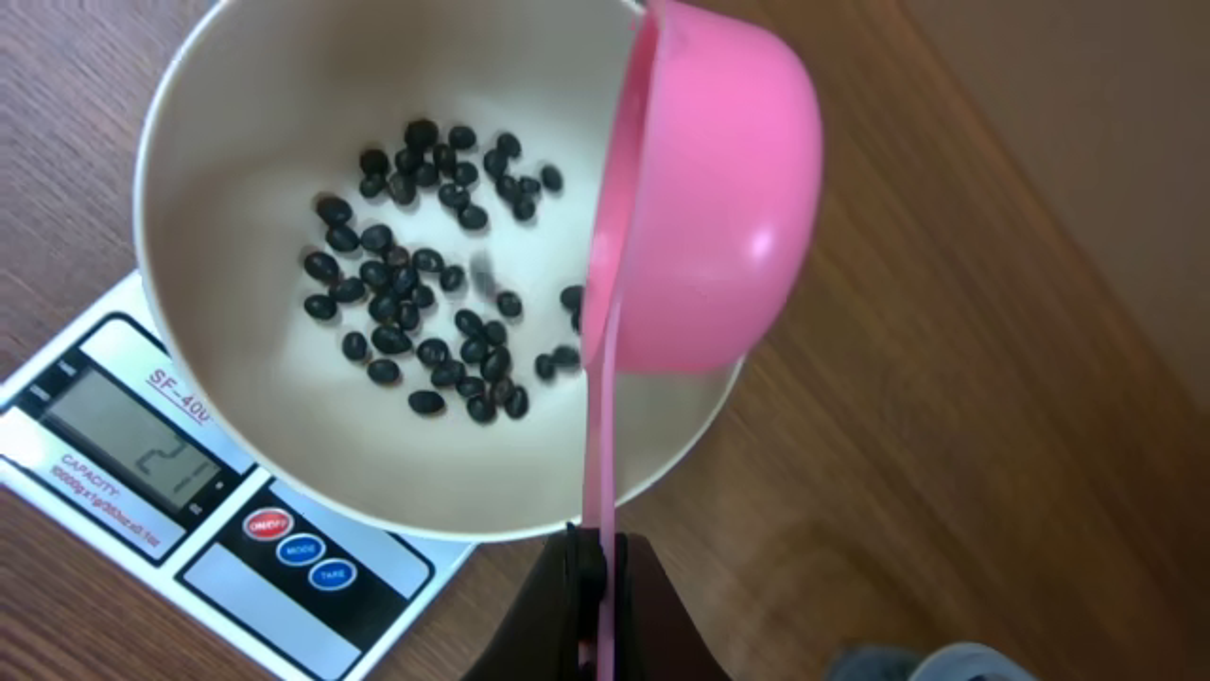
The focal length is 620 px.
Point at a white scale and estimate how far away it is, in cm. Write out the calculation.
Location: (309, 585)
Edges: (38, 352), (394, 640)
Size in pixels = sqrt((394 - 38)^2 + (640 - 352)^2) = 458 px
Actual size: about 15.2 cm
Distance = focal length * actual size / size in pixels = 620 * 15.2 / 458 = 20.6 cm
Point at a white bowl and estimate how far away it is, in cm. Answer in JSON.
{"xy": [299, 78], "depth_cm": 17.3}
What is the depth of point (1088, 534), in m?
0.399
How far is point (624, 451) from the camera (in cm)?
18.7
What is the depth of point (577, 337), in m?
0.235
